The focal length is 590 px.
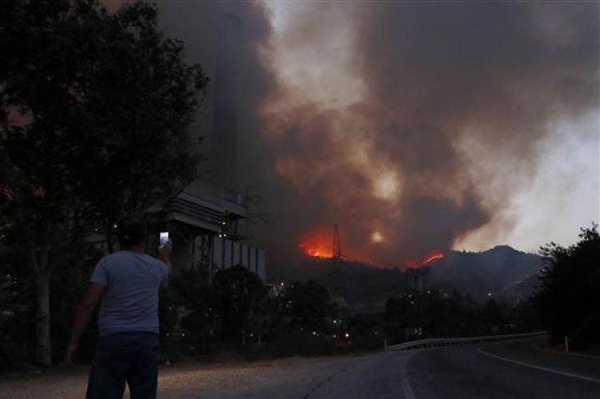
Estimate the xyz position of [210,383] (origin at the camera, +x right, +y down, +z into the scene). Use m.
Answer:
(-2.12, 4.33, 13.89)

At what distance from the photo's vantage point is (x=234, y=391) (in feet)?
39.1

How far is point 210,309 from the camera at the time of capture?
66.8 m

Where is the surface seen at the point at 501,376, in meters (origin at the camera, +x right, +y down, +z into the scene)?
(5.06, 4.45, 14.86)

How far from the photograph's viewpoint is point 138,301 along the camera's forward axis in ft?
13.9

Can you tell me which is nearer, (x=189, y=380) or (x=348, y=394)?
(x=348, y=394)

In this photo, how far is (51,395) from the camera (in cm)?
1121

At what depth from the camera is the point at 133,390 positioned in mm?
4156

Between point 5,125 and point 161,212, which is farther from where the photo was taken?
point 161,212

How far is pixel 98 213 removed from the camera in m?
24.0

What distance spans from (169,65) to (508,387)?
17472 millimetres

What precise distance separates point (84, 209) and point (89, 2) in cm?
824

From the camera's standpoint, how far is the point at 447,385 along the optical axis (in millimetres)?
13070

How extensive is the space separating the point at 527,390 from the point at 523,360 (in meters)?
12.2

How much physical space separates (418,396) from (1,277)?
15937 mm

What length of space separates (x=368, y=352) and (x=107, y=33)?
40.5 m

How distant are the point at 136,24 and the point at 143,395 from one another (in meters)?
20.4

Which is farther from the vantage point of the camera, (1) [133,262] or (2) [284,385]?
(2) [284,385]

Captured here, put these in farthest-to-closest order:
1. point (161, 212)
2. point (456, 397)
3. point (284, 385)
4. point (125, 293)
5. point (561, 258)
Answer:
point (561, 258)
point (161, 212)
point (284, 385)
point (456, 397)
point (125, 293)

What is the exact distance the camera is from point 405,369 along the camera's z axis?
1911 centimetres

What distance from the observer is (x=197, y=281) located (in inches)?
2714

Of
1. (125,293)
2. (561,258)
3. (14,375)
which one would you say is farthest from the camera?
(561,258)

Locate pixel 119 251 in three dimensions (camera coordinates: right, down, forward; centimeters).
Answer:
(-136, 39, 446)
